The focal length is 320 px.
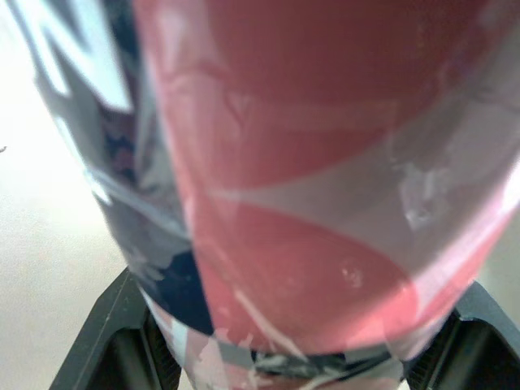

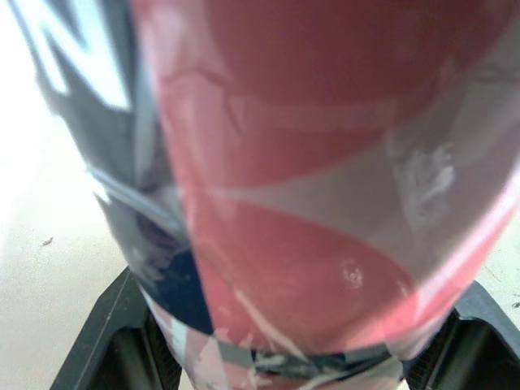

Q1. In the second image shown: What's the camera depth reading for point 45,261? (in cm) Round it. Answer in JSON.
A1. {"estimate_cm": 13}

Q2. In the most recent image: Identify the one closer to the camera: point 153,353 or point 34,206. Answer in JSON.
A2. {"estimate": "point 153,353"}

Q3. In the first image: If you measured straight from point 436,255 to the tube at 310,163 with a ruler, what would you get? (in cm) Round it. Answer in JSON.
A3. {"estimate_cm": 4}

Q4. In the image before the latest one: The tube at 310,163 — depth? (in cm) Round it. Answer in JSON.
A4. {"estimate_cm": 5}

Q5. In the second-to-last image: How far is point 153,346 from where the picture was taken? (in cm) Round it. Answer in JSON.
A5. {"estimate_cm": 7}

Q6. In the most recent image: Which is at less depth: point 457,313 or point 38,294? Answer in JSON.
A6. {"estimate": "point 457,313"}

